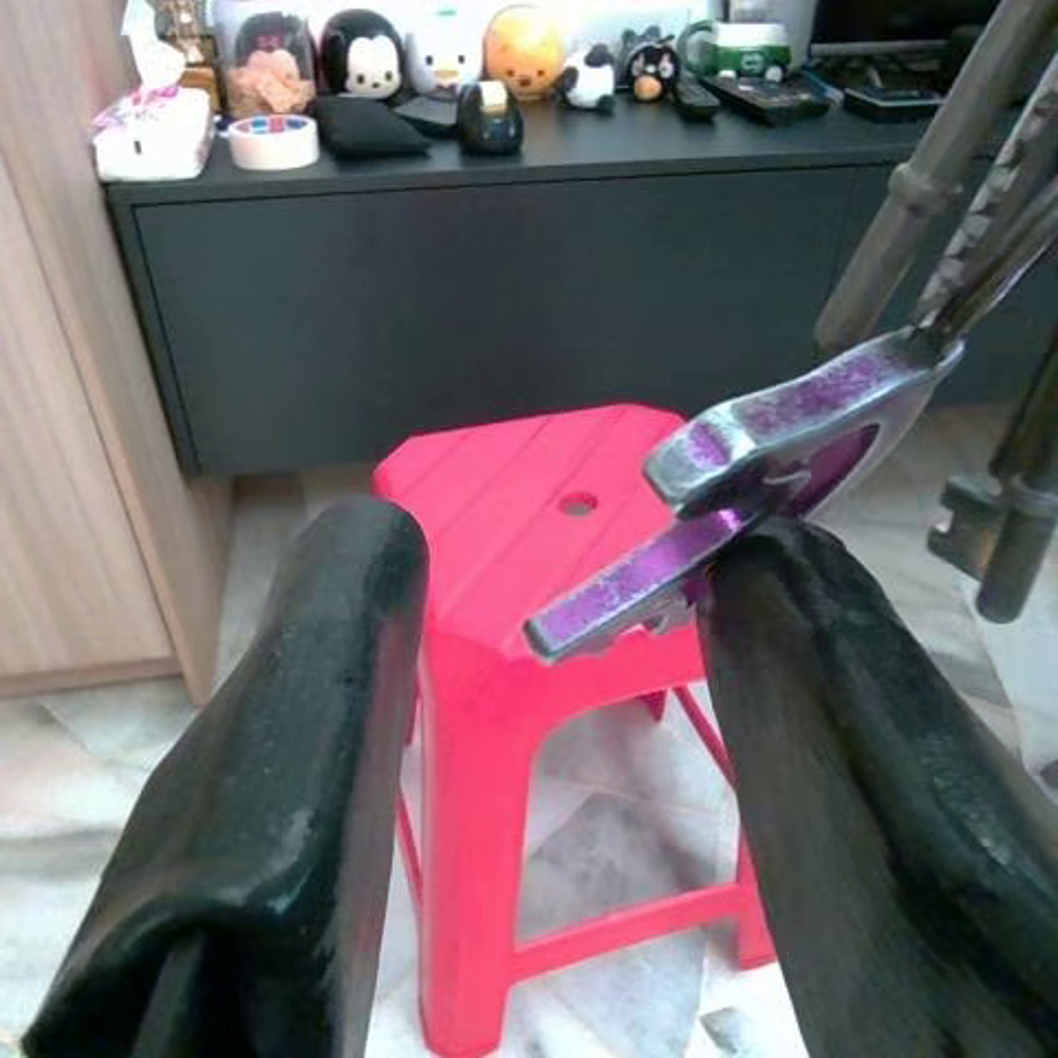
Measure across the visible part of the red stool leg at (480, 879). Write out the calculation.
Real size ≈ 7.1 cm
Edges: (423, 879), (518, 880)
Apparent size = √((518 - 423)² + (880 - 879)²) = 95 px
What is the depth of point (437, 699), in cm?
56.1
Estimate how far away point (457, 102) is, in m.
1.046
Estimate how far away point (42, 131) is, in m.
0.742
